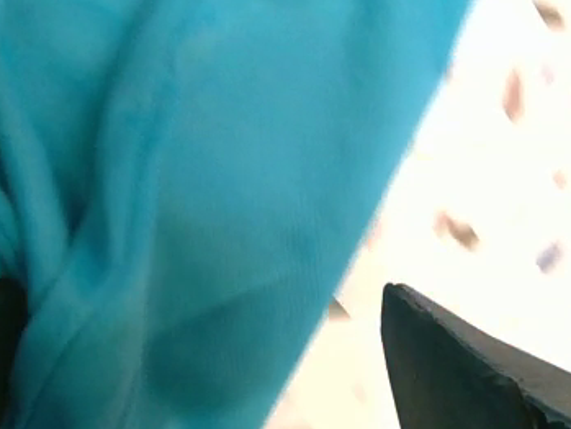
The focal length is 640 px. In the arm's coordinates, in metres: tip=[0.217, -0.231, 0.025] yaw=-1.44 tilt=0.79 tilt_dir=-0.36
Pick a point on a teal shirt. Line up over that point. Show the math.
Teal shirt: pixel (105, 48)
Spot straight below the gripper: (189, 289)
Offset right in the image ≈ -0.018 m
Offset up in the image ≈ 0.056 m
Image right, in the arm's axes = (cos(yaw), sin(yaw)) = (cos(-1.44), sin(-1.44)) = (0.130, -0.991)
Image up, in the arm's axes = (-sin(yaw), cos(yaw)) = (0.991, 0.130)
Move = offset right · image right + offset up · image up = -0.018 · (0.130, -0.991) + 0.056 · (0.991, 0.130) = (0.053, 0.025) m
Goal = tip + move = (0.217, -0.231) + (0.053, 0.025) = (0.270, -0.206) m
Distance to move = √(0.053² + 0.025²) = 0.059 m
Already lined up (within 0.02 m)? 0.059 ≥ 0.02, so no
